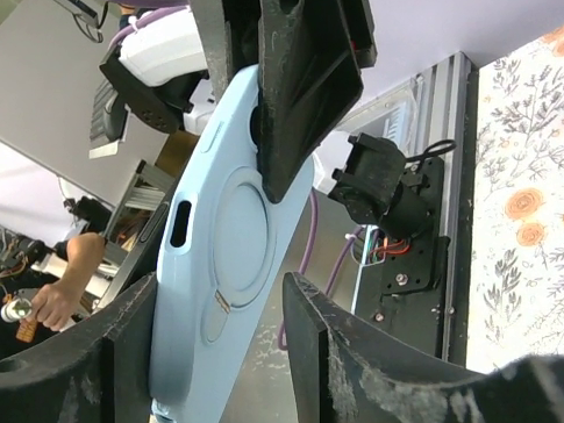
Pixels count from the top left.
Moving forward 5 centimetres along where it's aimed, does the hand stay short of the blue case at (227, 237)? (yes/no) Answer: no
